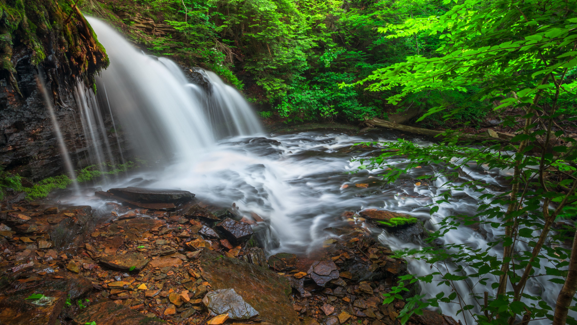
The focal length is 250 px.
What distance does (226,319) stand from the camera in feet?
7.30

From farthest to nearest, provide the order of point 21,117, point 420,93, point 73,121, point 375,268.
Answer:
point 420,93, point 73,121, point 21,117, point 375,268

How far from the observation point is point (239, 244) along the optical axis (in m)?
3.65

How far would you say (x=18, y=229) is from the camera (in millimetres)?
3090

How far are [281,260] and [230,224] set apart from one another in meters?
0.97

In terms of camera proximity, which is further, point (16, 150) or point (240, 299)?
point (16, 150)

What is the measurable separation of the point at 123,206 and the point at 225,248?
7.11 ft

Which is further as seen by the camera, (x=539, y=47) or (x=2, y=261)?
(x=2, y=261)

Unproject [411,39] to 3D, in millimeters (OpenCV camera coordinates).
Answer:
(5385, -5376, 10852)

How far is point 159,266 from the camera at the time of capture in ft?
9.46

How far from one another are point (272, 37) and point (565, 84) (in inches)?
382

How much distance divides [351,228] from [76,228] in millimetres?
3944

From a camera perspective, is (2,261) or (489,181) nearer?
(2,261)

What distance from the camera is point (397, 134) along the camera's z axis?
1133cm

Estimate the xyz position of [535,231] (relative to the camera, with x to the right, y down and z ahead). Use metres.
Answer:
(4.29, 1.20, 4.31)

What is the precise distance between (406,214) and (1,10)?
6908 mm

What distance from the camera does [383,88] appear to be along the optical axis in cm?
360

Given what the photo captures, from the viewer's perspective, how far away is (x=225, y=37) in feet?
37.6

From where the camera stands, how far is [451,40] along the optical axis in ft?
6.83

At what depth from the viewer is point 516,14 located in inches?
57.3

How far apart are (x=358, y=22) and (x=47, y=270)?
45.3 feet

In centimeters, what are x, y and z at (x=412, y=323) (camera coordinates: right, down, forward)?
(133, 172, 272)

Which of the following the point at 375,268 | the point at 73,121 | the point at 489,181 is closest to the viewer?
the point at 375,268
